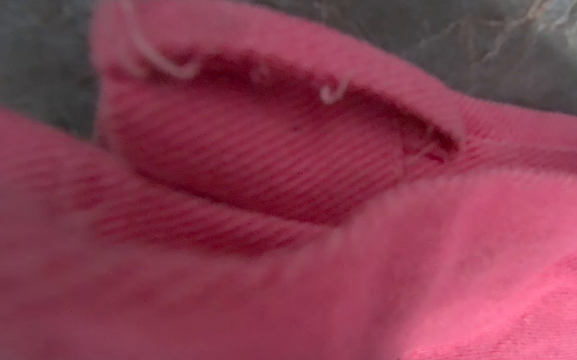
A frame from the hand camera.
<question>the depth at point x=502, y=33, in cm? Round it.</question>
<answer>7 cm.</answer>
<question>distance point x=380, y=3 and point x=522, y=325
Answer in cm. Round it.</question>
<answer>9 cm.</answer>
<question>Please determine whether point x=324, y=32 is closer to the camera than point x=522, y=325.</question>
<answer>Yes.</answer>
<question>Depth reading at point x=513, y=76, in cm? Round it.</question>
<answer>7 cm.</answer>
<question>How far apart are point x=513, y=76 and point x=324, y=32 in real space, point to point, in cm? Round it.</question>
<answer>5 cm.</answer>
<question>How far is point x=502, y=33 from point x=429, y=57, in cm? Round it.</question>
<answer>2 cm.</answer>
